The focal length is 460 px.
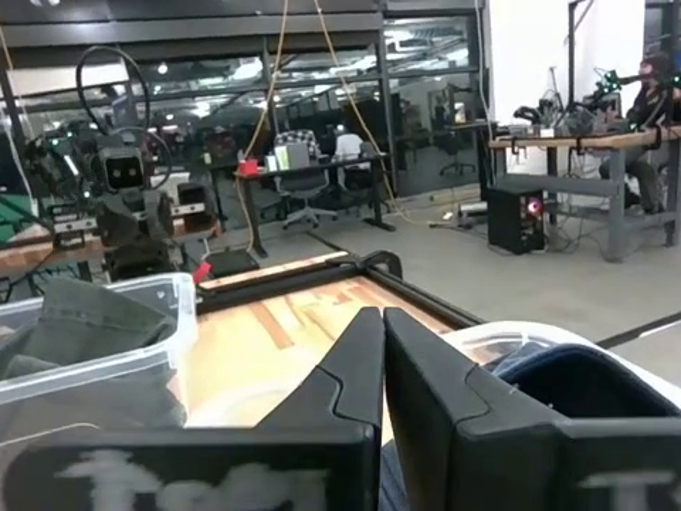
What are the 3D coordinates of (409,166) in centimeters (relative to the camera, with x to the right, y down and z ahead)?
(80.4, -103.3, 541.0)

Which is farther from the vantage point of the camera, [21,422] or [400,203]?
[400,203]

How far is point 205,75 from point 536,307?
155.01 inches

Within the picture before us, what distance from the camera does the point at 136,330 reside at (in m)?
0.41

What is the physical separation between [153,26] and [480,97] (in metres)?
3.31

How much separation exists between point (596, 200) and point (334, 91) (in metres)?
2.86

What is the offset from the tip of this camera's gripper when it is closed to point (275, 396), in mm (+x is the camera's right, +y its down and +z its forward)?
(-78, 127, 370)

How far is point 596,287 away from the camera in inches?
111.20

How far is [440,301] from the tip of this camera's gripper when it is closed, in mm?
553

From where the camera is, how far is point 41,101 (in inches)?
165.40

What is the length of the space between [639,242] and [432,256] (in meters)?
1.59

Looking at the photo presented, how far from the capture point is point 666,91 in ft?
10.56

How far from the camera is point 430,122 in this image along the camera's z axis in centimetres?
514.7

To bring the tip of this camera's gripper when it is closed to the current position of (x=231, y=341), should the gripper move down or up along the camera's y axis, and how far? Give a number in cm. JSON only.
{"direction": "down", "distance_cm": 10.0}

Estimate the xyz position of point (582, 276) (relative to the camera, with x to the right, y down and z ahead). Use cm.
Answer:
(159.7, 13.6, 303.3)

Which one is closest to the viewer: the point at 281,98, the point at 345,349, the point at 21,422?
the point at 345,349

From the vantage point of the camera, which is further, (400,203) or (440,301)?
(400,203)

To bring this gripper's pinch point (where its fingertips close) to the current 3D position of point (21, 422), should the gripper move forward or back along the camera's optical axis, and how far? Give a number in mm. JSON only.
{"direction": "forward", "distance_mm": 152}

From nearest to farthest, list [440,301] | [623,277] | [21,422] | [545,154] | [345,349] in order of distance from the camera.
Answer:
[345,349]
[21,422]
[440,301]
[623,277]
[545,154]

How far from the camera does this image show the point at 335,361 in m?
0.08

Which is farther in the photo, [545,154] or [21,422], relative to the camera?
[545,154]

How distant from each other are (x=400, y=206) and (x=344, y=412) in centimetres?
554.9

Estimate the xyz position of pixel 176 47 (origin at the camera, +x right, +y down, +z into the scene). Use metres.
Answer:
(-1.635, -2.076, 4.628)

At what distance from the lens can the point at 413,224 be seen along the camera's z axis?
5.05 m

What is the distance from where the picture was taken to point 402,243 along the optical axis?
14.409 ft

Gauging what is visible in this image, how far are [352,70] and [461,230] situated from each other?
2129mm

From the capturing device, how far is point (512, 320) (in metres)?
2.57
